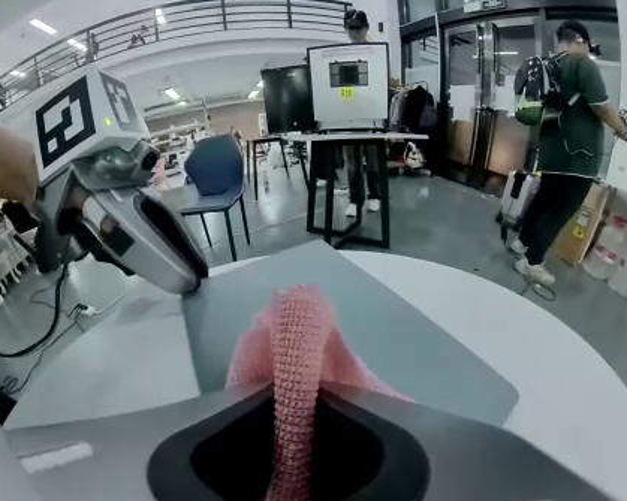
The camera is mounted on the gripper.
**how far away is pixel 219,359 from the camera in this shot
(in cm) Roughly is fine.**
~13 cm

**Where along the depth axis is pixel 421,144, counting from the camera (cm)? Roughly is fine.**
~359 cm

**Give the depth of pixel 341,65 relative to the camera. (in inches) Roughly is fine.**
~42 in

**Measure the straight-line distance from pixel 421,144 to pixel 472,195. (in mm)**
~1318 mm

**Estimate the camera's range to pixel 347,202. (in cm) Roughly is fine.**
~254 cm

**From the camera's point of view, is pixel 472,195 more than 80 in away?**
yes

